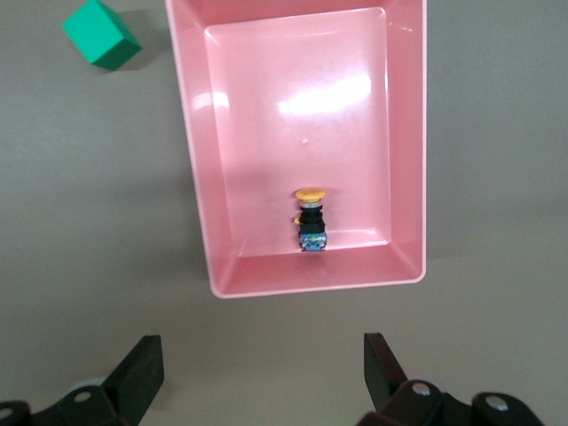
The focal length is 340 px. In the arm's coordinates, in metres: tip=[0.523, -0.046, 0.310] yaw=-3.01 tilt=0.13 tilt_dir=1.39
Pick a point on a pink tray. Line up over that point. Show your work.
Pink tray: at (303, 90)
Where the gripper would land: (284, 204)
Gap right in the picture ≈ 0.024 m
Gap up in the picture ≈ 0.146 m
Picture right, in the arm's axes = (cos(yaw), sin(yaw)) = (cos(-3.01), sin(-3.01)) = (-0.991, -0.131)
Picture up, in the arm's axes = (-sin(yaw), cos(yaw)) = (0.131, -0.991)
Move = gap right * picture right + gap up * picture up = 0.024 * (-0.991, -0.131) + 0.146 * (0.131, -0.991) = (-0.005, -0.148) m
New position = tip + move = (0.523, -0.046) + (-0.005, -0.148) = (0.518, -0.194) m
Length of the move = sqrt((-0.005)^2 + (-0.148)^2) = 0.148 m
Lined up to begin with (within 0.02 m)? 0.148 >= 0.02, so no
